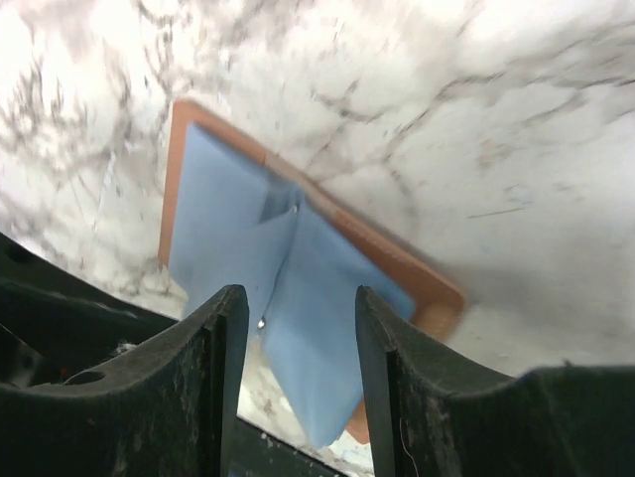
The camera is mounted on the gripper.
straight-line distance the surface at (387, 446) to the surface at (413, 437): 2.6 cm
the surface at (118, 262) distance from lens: 31.2 cm
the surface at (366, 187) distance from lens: 16.4 cm
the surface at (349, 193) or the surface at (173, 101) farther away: The surface at (173, 101)
